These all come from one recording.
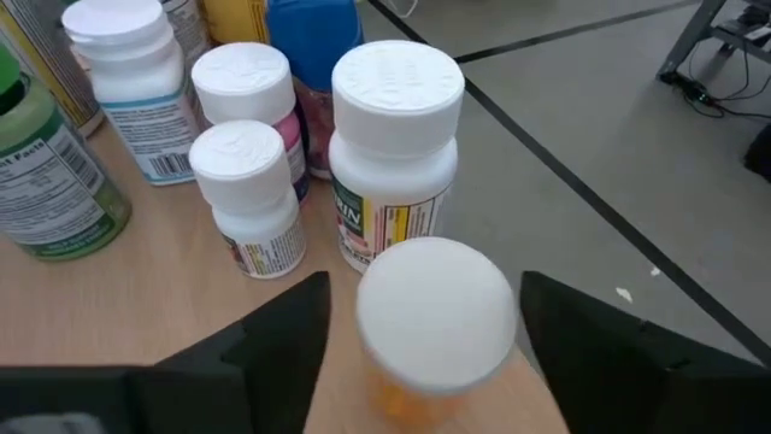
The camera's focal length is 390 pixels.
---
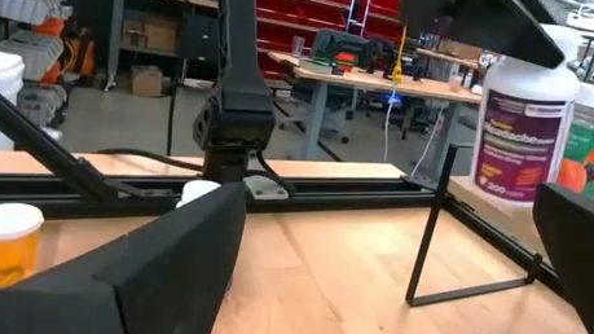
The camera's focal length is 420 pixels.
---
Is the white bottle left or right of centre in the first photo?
left

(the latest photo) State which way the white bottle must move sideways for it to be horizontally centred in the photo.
left

